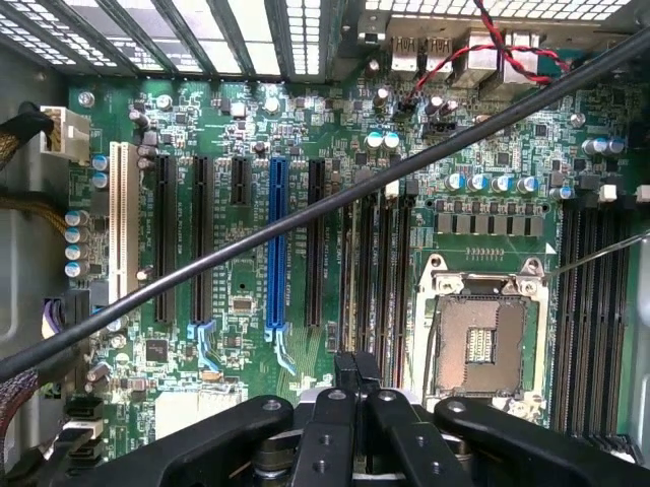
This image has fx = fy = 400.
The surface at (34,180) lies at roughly 8.0 in from the camera.
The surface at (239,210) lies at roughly 8.7 in from the camera.
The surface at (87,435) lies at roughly 8.4 in from the camera.
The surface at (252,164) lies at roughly 8.7 in from the camera.
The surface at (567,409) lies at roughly 9.1 in from the camera.
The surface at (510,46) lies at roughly 7.5 in from the camera.
